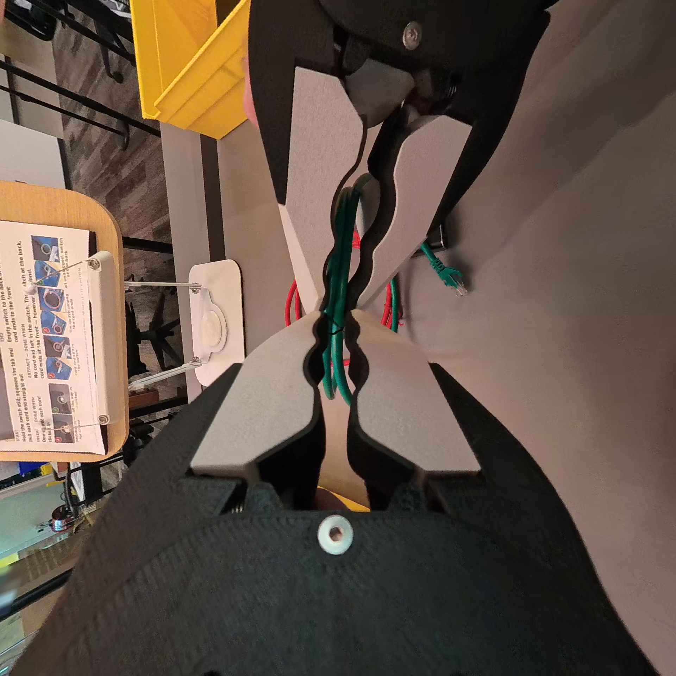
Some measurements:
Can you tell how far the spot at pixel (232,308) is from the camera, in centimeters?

46 centimeters

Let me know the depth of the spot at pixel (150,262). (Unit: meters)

2.32 meters

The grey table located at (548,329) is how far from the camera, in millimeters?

219 millimeters

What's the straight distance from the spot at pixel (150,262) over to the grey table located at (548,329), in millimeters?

2765 millimeters

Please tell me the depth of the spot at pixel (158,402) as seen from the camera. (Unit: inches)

72 inches

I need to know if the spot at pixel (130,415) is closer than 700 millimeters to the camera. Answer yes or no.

No

